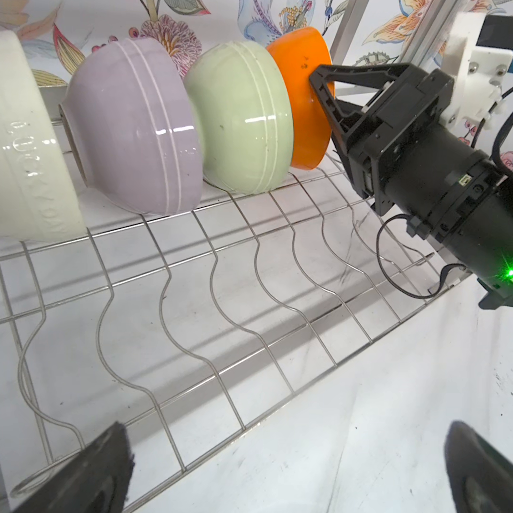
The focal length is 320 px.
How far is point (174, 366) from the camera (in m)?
0.24
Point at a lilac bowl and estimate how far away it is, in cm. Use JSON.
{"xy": [126, 108], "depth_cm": 18.6}
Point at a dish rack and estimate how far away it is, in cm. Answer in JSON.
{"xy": [167, 325], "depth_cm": 25.2}
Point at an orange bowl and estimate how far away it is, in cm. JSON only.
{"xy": [298, 50], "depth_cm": 26.5}
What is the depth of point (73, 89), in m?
0.19
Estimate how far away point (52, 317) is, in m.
0.23
